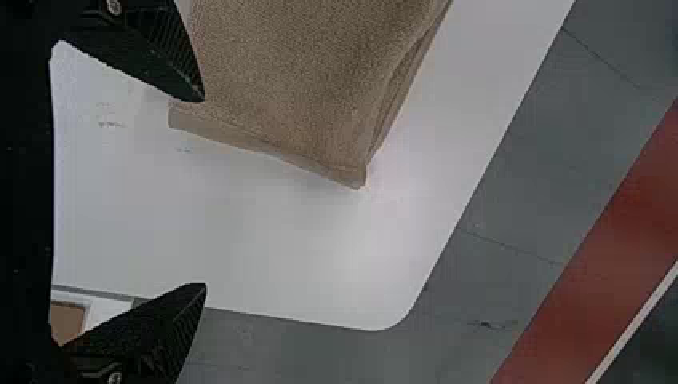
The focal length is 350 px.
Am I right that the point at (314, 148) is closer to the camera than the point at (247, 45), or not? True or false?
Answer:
False
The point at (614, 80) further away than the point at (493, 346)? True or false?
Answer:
False
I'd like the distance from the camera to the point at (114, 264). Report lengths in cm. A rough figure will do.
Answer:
I'd estimate 28 cm.
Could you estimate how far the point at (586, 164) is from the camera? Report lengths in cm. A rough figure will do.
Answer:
About 152 cm from the camera.
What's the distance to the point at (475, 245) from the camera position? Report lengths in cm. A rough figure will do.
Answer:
149 cm or so.
